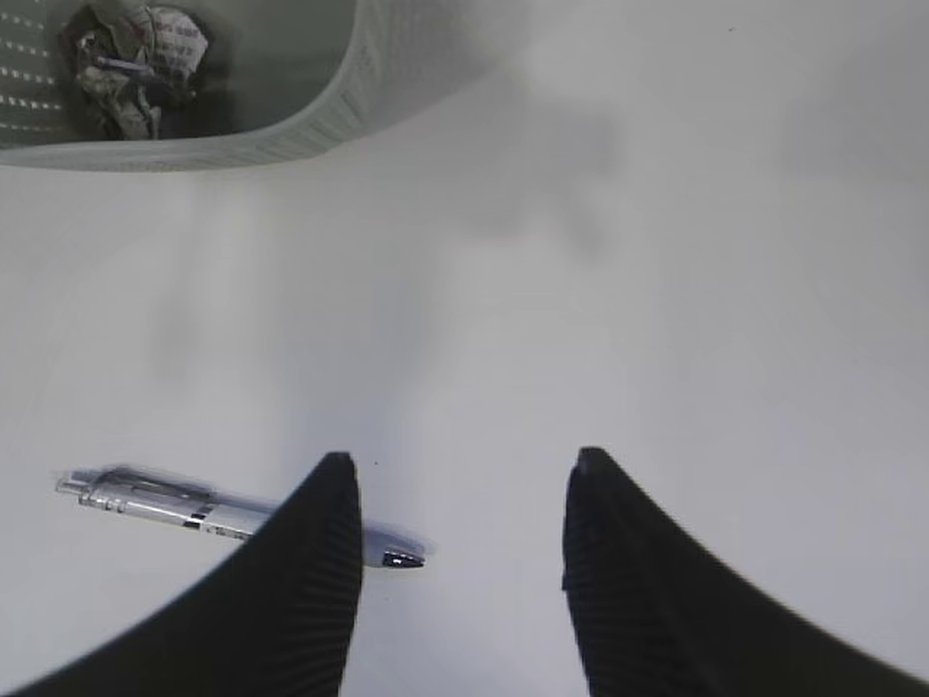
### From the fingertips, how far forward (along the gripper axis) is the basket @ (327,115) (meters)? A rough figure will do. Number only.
0.11

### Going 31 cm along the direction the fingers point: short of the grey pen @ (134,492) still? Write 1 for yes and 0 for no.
0

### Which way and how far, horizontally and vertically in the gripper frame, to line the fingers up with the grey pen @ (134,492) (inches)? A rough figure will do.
5 left, 4 down

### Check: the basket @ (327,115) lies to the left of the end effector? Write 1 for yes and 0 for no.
1

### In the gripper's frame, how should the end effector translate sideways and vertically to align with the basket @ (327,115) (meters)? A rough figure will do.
0.04 left, 0.04 up

